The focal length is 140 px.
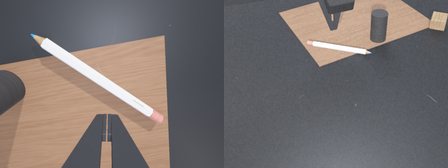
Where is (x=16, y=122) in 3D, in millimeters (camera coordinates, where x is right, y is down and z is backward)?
(-108, 43, -157)

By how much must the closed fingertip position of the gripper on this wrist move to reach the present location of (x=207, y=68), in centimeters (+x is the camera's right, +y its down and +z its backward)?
(9.5, -3.9, -3.4)

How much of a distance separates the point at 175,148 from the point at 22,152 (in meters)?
0.188

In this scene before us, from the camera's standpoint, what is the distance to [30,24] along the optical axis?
122mm

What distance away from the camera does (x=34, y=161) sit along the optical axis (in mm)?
177

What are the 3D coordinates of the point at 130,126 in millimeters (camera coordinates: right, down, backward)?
(20, 48, -157)

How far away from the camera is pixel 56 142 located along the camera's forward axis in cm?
16.6

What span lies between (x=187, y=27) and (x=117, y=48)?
6.3 cm

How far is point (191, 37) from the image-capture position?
124mm

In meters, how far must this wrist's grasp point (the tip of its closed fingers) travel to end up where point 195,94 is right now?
0.100

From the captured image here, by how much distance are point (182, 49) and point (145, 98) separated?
5.8 centimetres

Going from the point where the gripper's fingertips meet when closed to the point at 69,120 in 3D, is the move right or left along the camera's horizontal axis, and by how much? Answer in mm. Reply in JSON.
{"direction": "left", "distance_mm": 44}

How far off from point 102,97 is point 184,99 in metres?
0.086

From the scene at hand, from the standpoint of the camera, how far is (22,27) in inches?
4.83

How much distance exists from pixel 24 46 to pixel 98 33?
69 mm

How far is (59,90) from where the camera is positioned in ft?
0.466

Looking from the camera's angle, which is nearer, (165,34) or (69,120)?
(165,34)

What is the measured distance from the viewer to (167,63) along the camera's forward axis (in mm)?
132

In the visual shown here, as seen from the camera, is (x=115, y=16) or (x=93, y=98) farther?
(x=93, y=98)

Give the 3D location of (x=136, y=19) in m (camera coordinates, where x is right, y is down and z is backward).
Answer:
(0.021, -0.055, -0.119)

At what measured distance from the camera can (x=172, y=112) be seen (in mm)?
151

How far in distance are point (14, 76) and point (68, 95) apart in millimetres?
53

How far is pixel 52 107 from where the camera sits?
0.149m
